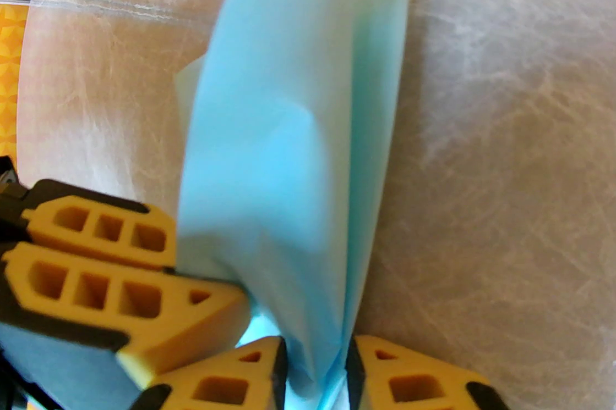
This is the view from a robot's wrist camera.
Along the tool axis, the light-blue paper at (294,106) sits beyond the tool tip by 1.1 centimetres.
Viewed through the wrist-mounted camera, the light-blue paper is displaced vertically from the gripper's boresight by 6.0 centimetres up.
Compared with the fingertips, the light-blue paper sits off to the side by 0.5 centimetres left.
